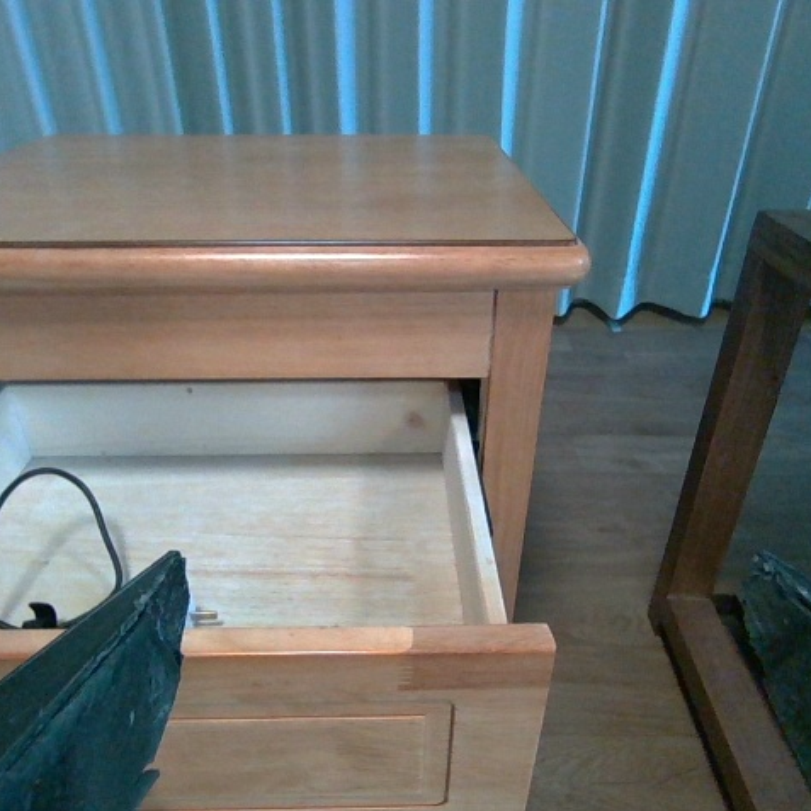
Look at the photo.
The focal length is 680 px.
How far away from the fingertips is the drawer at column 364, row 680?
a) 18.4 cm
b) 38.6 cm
a
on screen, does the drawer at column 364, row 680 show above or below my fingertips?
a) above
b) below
b
